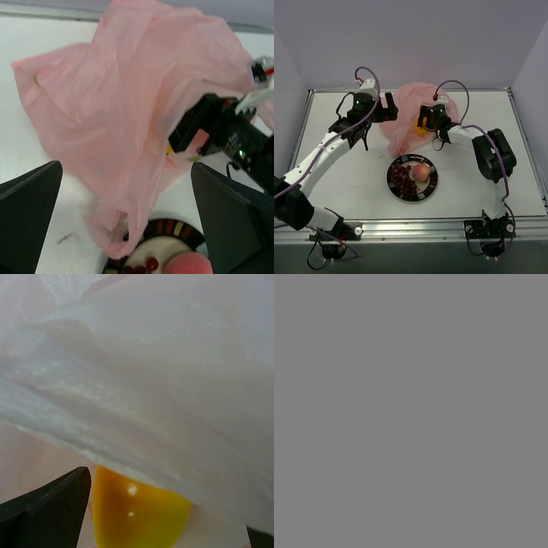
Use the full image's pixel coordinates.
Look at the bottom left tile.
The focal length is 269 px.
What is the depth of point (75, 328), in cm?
24.2
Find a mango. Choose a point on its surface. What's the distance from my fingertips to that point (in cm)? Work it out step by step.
Where the fingertips would meet: at (162, 473), depth ≈ 14.9 cm
Mango: at (141, 529), depth ≈ 16.4 cm
Forward = object depth - fingertip depth = 16.4 - 14.9 = 1.5 cm
Right of the fingertips ≈ -1.3 cm
Down from the fingertips ≈ 3.6 cm
Distance = sqrt(forward^2 + right^2 + down^2) = sqrt(1.5^2 + (-1.3)^2 + 3.6^2) = 4.1 cm
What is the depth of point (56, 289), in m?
0.260
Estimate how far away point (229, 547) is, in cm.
18.9
